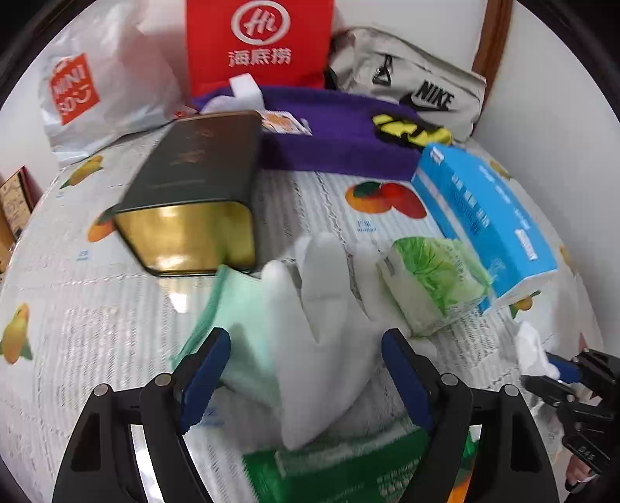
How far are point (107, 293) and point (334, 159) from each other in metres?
0.222

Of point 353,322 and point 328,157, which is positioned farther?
point 328,157

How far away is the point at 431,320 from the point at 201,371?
0.362 feet

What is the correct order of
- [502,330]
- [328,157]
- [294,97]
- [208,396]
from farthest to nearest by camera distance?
[294,97]
[328,157]
[502,330]
[208,396]

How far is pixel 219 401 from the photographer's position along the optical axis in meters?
0.103

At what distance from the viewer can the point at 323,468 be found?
0.269ft

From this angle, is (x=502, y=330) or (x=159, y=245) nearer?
(x=159, y=245)

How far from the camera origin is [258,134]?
0.142 m

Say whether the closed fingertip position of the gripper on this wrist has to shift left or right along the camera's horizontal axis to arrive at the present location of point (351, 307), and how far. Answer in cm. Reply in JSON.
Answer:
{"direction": "right", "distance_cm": 2.4}

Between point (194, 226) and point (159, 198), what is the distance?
0.023 m

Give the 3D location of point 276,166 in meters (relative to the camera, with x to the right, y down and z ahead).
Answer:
(-0.027, -0.096, 0.209)

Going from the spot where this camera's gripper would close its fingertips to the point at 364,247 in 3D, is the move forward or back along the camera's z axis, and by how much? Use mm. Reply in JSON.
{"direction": "forward", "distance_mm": 43}

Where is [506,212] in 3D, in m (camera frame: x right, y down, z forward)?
(0.157, -0.044, 0.132)

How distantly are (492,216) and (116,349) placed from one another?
27.0 centimetres

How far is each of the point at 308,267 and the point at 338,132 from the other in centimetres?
23.9

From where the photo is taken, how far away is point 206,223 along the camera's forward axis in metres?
0.107

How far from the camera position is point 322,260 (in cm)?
12.5

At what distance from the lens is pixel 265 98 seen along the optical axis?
0.299m

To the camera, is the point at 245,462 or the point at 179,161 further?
the point at 179,161

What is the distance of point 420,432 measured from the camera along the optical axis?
0.313 feet

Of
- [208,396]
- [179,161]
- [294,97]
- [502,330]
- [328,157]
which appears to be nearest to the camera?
[208,396]

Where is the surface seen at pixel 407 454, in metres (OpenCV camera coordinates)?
(0.054, 0.098, 0.088)

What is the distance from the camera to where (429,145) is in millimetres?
184

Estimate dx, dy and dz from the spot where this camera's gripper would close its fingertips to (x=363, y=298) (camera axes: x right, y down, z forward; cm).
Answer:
(3.3, -1.8, 0.2)

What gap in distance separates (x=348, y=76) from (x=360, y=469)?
50.1cm

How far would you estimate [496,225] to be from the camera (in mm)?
127

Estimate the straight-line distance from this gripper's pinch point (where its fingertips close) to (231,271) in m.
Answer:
0.056
